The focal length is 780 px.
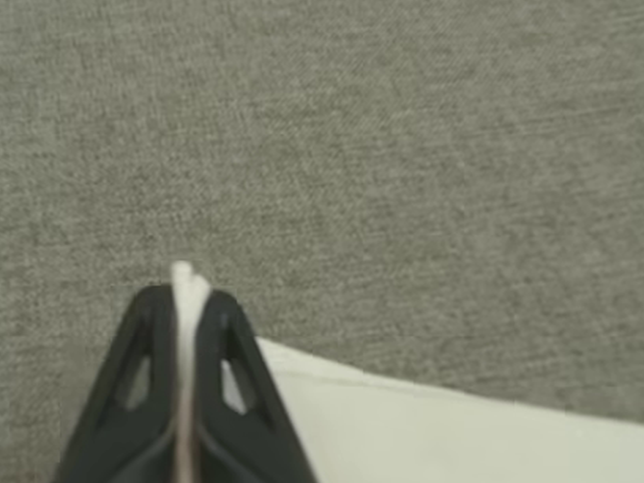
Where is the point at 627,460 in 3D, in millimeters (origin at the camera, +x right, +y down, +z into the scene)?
(46, 34, 128)

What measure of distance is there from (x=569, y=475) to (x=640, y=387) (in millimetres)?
20

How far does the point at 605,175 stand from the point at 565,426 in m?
0.053

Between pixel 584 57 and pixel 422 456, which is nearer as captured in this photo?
pixel 422 456

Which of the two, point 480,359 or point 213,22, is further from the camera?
point 213,22

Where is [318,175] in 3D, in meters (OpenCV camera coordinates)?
(-0.001, -0.012, 0.149)

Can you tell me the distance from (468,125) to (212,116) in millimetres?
50

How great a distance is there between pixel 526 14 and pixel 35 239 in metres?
0.119

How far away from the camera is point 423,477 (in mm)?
122

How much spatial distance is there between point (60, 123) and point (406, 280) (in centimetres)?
7.2

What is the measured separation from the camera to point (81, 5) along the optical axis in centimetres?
16.9

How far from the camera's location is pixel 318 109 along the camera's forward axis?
0.159m

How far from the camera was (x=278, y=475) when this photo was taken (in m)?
0.078

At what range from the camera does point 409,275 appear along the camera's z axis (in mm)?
139

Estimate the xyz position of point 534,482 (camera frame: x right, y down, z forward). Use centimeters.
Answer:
(3.2, 3.7, 12.4)

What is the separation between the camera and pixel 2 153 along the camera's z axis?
5.56 inches

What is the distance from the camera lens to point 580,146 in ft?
0.533

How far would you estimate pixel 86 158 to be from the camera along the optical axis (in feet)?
0.470

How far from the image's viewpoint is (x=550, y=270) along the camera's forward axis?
0.144 meters

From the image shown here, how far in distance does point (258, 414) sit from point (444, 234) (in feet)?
0.218

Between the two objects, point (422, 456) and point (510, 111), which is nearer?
point (422, 456)
